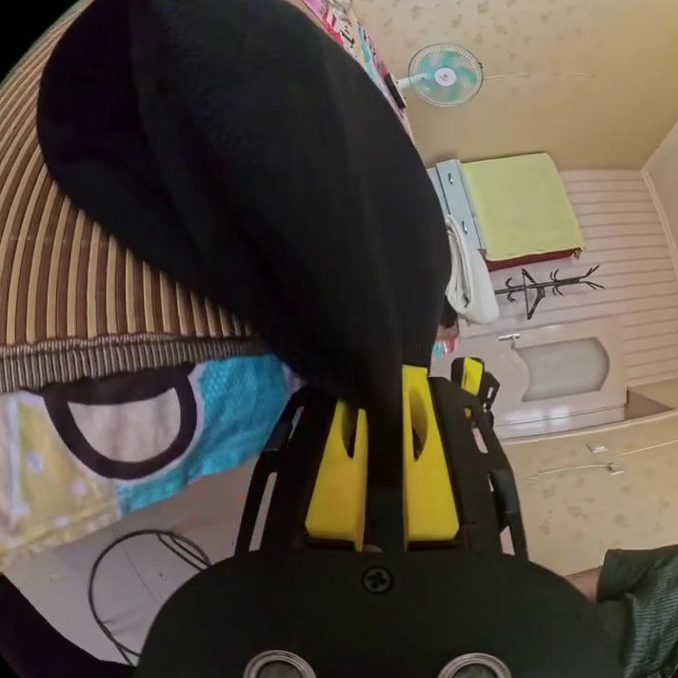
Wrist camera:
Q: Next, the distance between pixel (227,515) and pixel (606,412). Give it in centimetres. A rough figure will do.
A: 309 centimetres
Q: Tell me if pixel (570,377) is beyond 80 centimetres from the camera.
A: yes
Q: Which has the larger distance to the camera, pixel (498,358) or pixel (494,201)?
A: pixel (498,358)
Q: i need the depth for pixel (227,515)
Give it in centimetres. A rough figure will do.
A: 72 centimetres
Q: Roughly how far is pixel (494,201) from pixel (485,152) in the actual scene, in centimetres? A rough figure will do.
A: 48 centimetres
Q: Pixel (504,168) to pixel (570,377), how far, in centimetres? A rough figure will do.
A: 207 centimetres
